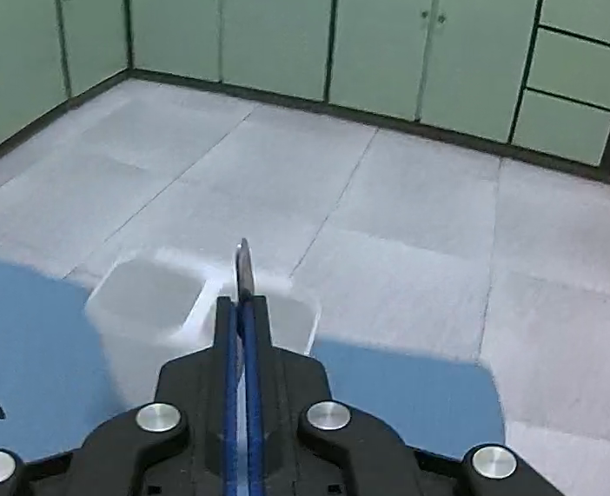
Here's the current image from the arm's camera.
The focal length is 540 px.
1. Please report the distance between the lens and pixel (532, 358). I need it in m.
About 1.166 m from the camera.
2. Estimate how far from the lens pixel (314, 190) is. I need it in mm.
Around 1661 mm.
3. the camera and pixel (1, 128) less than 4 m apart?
Yes.
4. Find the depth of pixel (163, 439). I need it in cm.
Roughly 7.6 cm.
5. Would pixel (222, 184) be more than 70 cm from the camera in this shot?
Yes.
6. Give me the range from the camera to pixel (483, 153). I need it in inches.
It's roughly 76.9 in from the lens.
